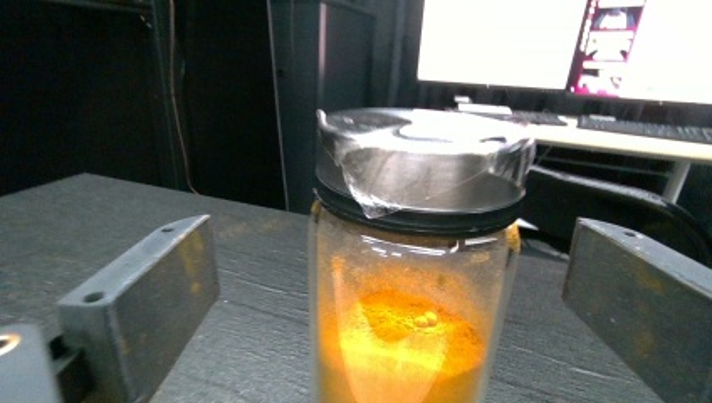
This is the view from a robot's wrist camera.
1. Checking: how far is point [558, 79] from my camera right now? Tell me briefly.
Approximately 1.7 meters.
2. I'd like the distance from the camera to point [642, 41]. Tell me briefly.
Around 1.5 meters.
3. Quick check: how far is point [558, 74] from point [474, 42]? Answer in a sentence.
That's roughly 0.4 meters.
